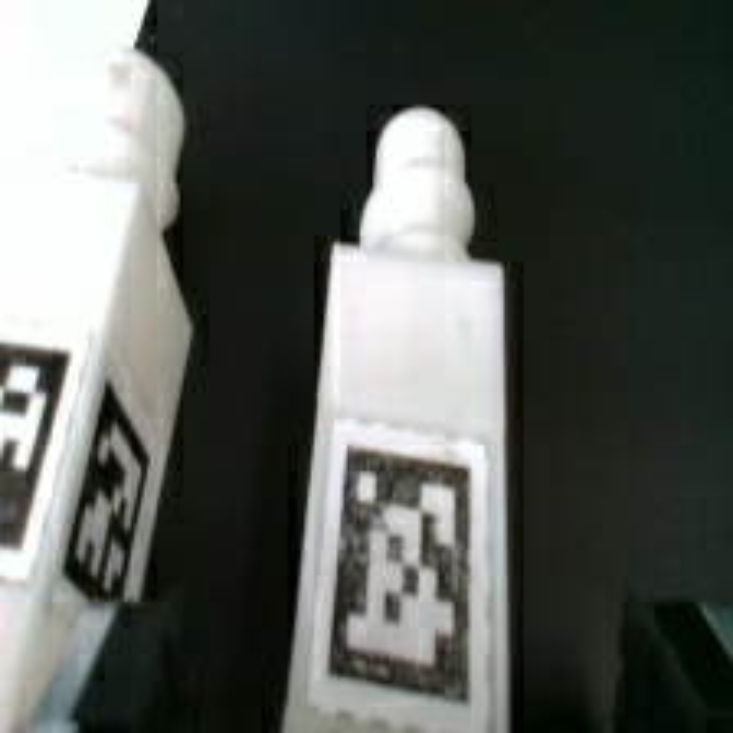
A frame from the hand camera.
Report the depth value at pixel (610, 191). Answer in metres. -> 0.134 m.
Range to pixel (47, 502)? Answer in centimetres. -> 8.0 cm.
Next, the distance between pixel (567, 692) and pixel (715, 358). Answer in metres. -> 0.059 m.
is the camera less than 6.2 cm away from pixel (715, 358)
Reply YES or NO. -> NO.
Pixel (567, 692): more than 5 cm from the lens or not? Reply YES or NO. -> YES.
